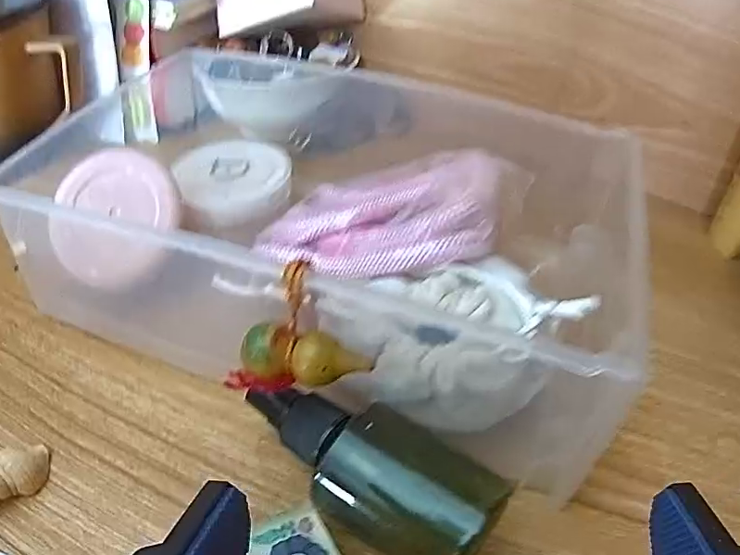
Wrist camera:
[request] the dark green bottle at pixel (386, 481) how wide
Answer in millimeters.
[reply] 40 millimeters
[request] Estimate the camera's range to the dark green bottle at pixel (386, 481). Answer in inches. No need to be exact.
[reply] 7 inches
